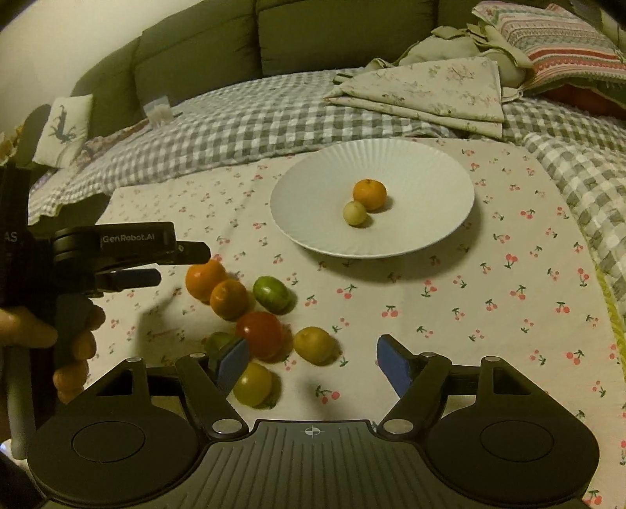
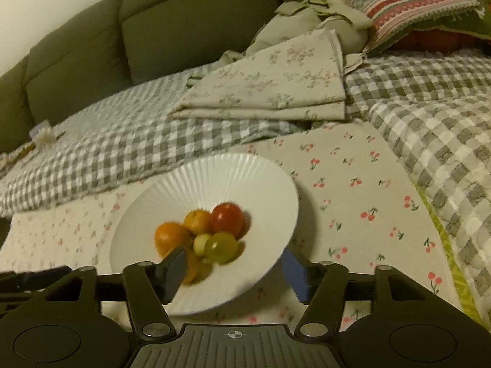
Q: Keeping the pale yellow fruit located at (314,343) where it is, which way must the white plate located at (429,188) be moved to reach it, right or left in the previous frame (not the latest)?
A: left
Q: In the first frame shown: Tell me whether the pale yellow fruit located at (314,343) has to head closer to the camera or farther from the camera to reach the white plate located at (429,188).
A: farther
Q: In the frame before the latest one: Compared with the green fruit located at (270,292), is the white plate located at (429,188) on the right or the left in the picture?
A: right
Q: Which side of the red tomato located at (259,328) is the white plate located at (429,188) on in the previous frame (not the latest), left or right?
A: right
